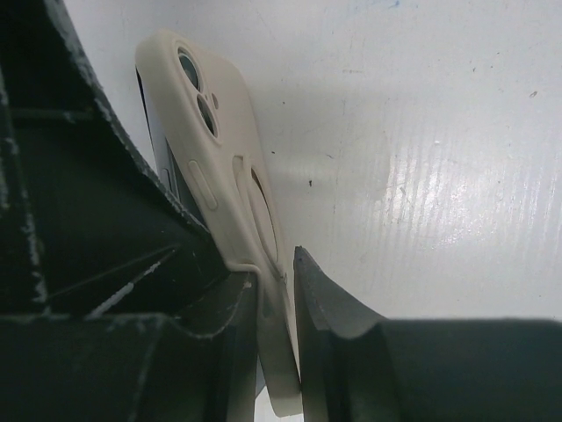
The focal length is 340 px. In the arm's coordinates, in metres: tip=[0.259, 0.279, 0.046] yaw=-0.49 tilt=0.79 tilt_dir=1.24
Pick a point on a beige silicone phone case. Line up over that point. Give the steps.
Beige silicone phone case: pixel (198, 92)
Where the gripper would land: (290, 234)
Error right in the image ≈ -0.024 m
Error up in the image ≈ 0.061 m
Image right, in the arm's axes = (cos(yaw), sin(yaw)) = (cos(-0.49), sin(-0.49)) = (0.882, -0.471)
Image up, in the arm's axes = (-sin(yaw), cos(yaw)) = (0.471, 0.882)
Move = error right × image right + error up × image up = -0.024 × (0.882, -0.471) + 0.061 × (0.471, 0.882) = (0.008, 0.065) m
New position = tip + move = (0.259, 0.279) + (0.008, 0.065) = (0.267, 0.344) m
Distance to move = √(0.008² + 0.065²) = 0.065 m
Lined up before moving (within 0.02 m)? 0.065 ≥ 0.02, so no
